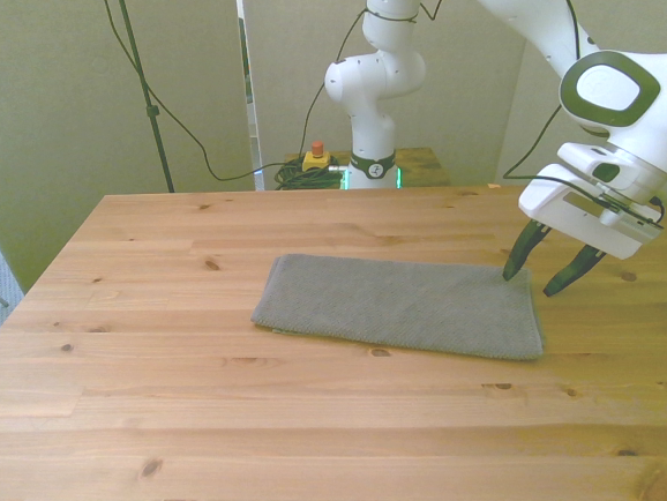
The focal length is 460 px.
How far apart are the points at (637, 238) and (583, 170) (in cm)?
16.8
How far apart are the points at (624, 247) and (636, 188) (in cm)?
11.5
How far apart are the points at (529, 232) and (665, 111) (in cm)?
20.8
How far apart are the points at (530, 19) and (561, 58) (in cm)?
7.9
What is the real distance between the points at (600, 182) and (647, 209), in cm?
9.7
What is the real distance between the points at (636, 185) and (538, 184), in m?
0.109
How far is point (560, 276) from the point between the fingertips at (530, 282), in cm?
4.8
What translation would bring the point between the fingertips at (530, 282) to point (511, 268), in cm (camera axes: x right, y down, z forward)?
-3.8, -2.3, -2.3
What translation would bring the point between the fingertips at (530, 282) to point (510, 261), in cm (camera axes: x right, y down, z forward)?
-3.7, -3.2, -1.8
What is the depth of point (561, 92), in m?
0.612
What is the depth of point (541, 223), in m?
0.614
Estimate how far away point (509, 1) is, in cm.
66.6
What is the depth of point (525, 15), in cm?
68.5
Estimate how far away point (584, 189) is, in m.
0.584
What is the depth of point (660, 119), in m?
0.541
